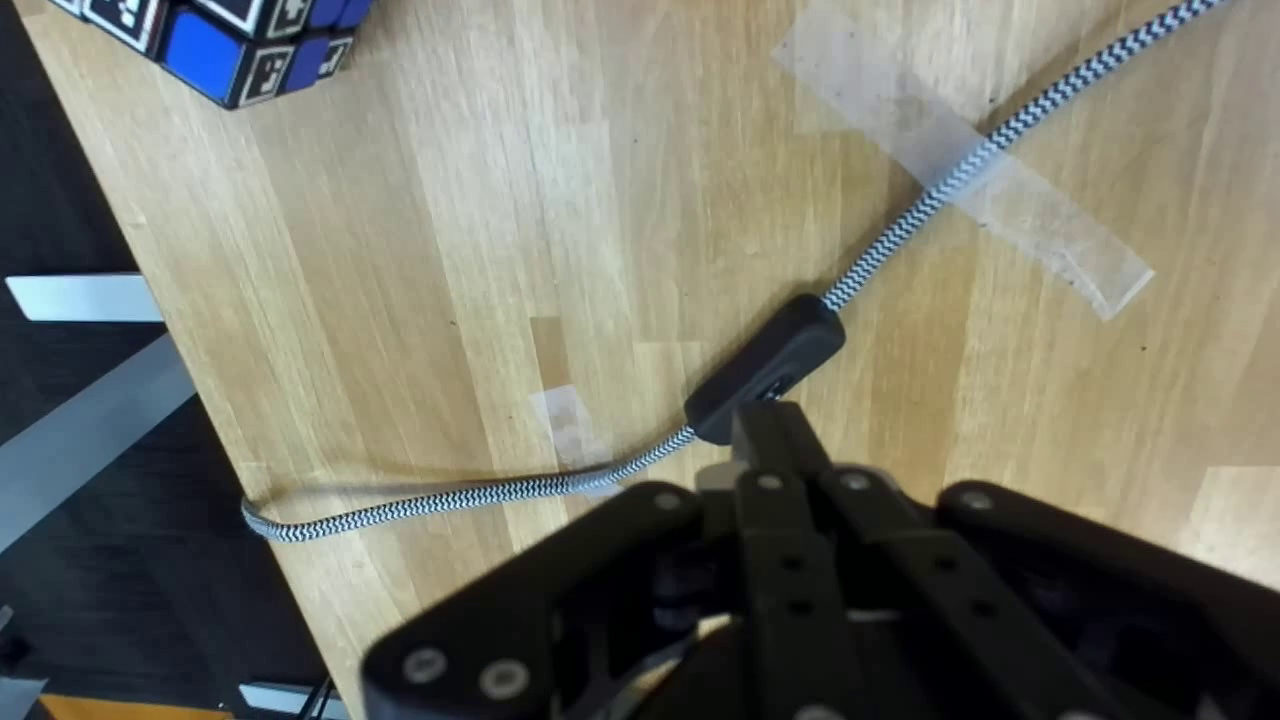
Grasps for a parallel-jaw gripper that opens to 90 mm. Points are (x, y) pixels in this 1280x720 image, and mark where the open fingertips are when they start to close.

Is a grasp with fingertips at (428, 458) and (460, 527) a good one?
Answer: Yes

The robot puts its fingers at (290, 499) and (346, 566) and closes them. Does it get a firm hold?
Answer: No

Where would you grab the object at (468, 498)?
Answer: [[450, 464], [479, 517]]

